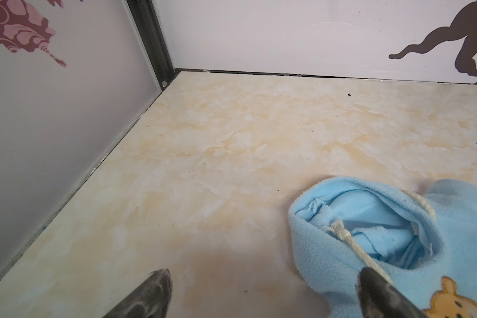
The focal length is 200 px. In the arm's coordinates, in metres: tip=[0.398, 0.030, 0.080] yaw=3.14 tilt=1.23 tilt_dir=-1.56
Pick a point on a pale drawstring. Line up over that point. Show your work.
Pale drawstring: at (338, 229)
Spot straight below the gripper: (262, 314)
Gap right in the image: about 0.064 m
Gap up in the image: about 0.050 m
Image right, in the arm's axes = (cos(yaw), sin(yaw)) = (cos(3.14), sin(3.14)) = (-1.000, 0.002)
Image up, in the arm's axes = (-sin(yaw), cos(yaw)) = (-0.002, -1.000)
Move = gap right * image right + gap up * image up = 0.064 * (-1.000, 0.002) + 0.050 * (-0.002, -1.000) = (-0.064, -0.050) m
Target = tip + move = (0.398, 0.030) + (-0.064, -0.050) = (0.334, -0.020) m
Distance to move = sqrt((-0.064)^2 + (-0.050)^2) = 0.081 m
Lined up before moving (within 0.02 m)? 0.081 >= 0.02, so no
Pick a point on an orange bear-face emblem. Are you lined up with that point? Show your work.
Orange bear-face emblem: at (456, 312)
Spot straight below the gripper: (262, 314)
Gap right in the image: about 0.136 m
Gap up in the image: about -0.002 m
Image right, in the arm's axes = (cos(yaw), sin(yaw)) = (cos(3.14), sin(3.14)) = (-1.000, 0.002)
Image up, in the arm's axes = (-sin(yaw), cos(yaw)) = (-0.002, -1.000)
Move = gap right * image right + gap up * image up = 0.136 * (-1.000, 0.002) + (-0.002) * (-0.002, -1.000) = (-0.136, 0.002) m
Target = tip + move = (0.398, 0.030) + (-0.136, 0.002) = (0.262, 0.032) m
Distance to move = sqrt((-0.136)^2 + 0.002^2) = 0.136 m
Lined up (within 0.02 m)? 0.136 >= 0.02, so no
